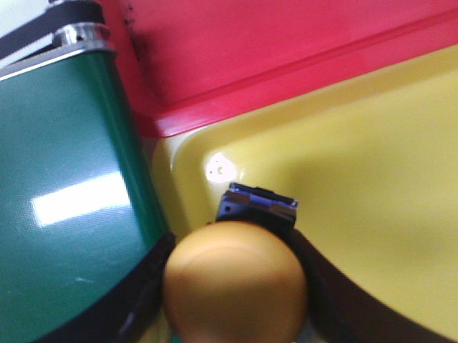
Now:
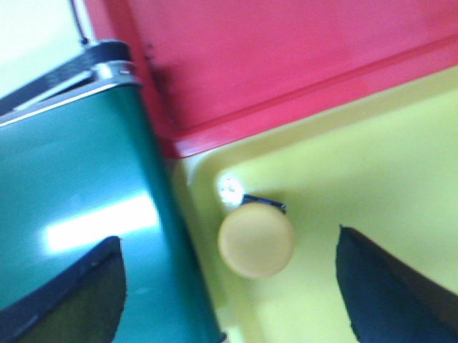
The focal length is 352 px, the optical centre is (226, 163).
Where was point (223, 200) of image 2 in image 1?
[211, 185]
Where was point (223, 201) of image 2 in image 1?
[211, 186]
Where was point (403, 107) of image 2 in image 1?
[410, 84]
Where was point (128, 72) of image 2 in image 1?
[99, 36]
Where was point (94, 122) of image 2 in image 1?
[59, 95]
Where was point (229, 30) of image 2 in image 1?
out of view
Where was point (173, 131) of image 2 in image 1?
[154, 107]
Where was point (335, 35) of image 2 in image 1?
[339, 0]
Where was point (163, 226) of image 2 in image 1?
[140, 215]
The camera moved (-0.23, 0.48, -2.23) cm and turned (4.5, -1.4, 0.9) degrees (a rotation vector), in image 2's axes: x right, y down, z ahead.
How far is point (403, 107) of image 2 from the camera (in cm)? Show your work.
Same point in image 1: (410, 84)
Lens distortion: small
Without the rotation = (410, 84) rotated by (-4.5, 1.4, -0.9) degrees = (417, 109)
Disparity in x = 417 - 403 = 14 px
Pixels from centre = 417 - 226 = 191 px
Depth = (focal length * move right - pixels from centre * move ahead) / disparity = (352 * (-0.23) - 191 * (-2.23)) / 14 = (-80.96 - (-425.93)) / 14 = 344.97 / 14 = 24.6 cm
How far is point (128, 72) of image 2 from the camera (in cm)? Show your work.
Same point in image 1: (99, 36)
Lens distortion: small
Without the rotation = (99, 36) rotated by (-4.5, 1.4, -0.9) degrees = (110, 69)
Disparity in x = 110 - 128 = -18 px
Pixels from centre = 110 - 226 = -116 px
Depth = (focal length * move right - pixels from centre * move ahead) / disparity = (352 * (-0.23) - (-116) * (-2.23)) / (-18) = (-80.96 - 258.68) / (-18) = -339.64 / (-18) = 18.9 cm
